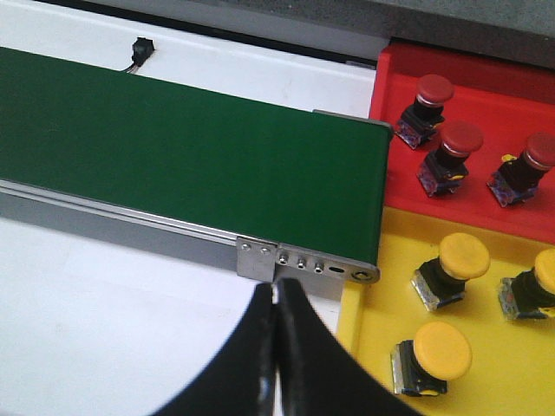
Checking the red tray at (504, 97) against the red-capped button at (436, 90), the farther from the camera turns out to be the red tray.
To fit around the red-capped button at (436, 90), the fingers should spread 1.4 in.
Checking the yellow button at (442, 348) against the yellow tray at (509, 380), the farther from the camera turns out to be the yellow tray.
